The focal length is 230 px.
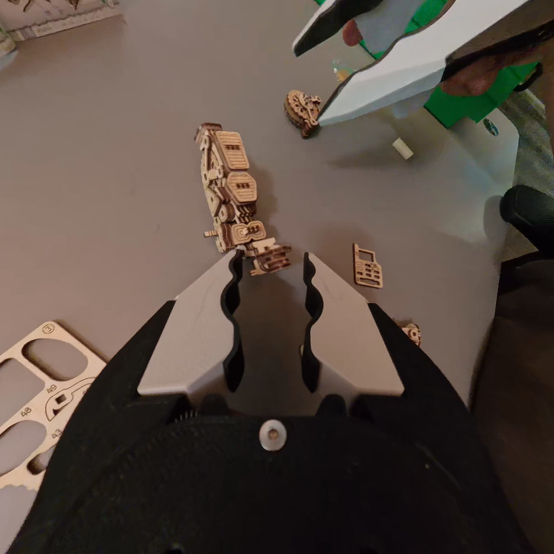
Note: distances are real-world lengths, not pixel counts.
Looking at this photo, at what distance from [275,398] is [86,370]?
107 mm

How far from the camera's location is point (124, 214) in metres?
0.151

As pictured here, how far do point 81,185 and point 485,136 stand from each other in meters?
0.529

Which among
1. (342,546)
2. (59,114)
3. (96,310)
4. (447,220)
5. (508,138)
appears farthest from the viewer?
(508,138)

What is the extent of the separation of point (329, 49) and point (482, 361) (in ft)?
1.275

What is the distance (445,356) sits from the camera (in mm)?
209

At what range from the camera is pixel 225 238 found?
0.146m

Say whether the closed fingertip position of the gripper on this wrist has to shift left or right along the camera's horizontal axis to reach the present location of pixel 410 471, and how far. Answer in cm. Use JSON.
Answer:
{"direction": "right", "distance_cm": 2.6}

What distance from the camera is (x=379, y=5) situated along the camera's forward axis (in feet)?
0.460

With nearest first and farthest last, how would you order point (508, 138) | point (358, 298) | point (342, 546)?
point (342, 546) → point (358, 298) → point (508, 138)

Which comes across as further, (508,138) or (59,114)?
(508,138)

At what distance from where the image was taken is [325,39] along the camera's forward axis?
147 mm

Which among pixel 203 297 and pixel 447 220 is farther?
pixel 447 220

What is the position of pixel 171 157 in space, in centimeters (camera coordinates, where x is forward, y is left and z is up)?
(17.3, 7.9, 8.9)

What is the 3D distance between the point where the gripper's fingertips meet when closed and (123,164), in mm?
123

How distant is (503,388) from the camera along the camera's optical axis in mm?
196

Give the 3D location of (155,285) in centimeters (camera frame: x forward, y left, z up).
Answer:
(14.5, 7.6, -0.5)

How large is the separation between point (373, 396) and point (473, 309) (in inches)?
9.88

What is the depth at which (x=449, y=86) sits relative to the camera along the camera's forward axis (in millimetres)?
168

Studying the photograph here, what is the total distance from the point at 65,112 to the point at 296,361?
0.230 m

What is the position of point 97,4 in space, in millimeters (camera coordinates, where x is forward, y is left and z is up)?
(181, 140, 212)

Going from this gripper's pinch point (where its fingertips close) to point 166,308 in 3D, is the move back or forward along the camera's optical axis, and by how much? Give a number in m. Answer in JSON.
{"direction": "back", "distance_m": 0.063}

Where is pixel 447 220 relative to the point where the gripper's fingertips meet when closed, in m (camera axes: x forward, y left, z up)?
(0.116, -0.197, 0.051)

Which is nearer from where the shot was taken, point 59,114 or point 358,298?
point 358,298

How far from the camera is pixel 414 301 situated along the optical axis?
8.49 inches

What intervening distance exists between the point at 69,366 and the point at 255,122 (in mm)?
226

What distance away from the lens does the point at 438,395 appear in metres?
0.062
